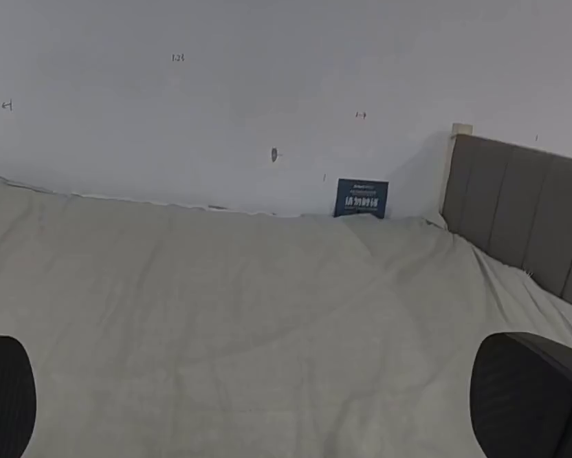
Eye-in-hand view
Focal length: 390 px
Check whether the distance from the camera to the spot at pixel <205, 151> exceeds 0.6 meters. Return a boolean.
True
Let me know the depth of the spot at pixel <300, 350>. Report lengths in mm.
About 562 millimeters.
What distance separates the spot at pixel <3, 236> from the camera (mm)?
About 705 millimeters.
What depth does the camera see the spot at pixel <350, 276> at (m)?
About 0.801 meters.
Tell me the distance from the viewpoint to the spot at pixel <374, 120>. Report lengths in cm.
About 121.4 centimeters.
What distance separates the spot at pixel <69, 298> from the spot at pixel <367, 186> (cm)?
About 97.8 centimeters.
